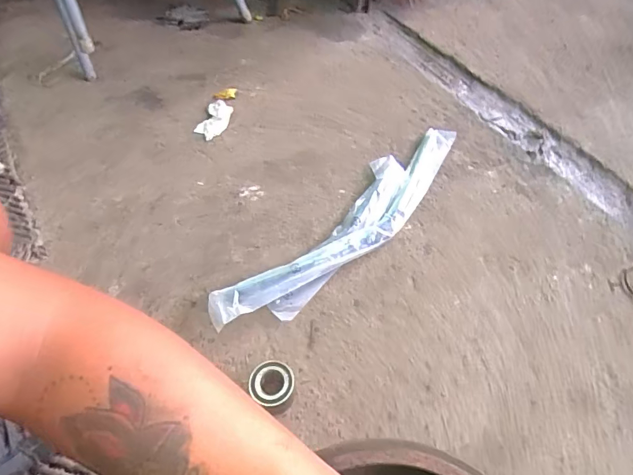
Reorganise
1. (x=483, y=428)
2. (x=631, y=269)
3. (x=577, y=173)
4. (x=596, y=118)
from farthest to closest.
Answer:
(x=596, y=118)
(x=577, y=173)
(x=631, y=269)
(x=483, y=428)

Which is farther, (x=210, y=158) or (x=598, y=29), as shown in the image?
(x=598, y=29)

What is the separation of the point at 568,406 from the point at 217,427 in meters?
0.525

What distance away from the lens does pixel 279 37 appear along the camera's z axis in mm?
1039

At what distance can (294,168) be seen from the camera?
0.816 meters

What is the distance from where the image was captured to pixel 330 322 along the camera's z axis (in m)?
0.625

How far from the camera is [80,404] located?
21.8cm

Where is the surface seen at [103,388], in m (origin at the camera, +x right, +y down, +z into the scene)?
(-0.109, 0.078, 0.220)

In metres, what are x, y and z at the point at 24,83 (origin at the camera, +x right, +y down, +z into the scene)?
(-0.639, -0.339, 0.947)

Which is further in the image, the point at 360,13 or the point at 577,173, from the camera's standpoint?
the point at 360,13

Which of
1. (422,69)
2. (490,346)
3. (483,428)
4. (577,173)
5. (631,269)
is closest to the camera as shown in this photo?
(483,428)

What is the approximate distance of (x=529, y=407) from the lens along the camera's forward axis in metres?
0.551

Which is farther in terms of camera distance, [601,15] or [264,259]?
[601,15]

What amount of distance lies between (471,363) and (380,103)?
1.902 feet

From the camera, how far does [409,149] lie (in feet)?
2.709

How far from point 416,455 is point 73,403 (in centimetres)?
21.1

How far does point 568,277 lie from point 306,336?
435 mm

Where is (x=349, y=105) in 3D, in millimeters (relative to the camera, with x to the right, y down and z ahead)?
(74, -290, 908)

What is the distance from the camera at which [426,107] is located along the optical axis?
90.7cm

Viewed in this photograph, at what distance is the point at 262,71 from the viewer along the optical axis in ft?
3.222

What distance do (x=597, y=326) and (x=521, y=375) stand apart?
152mm

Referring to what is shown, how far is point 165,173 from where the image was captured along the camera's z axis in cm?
79.7

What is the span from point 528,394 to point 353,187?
44.4cm
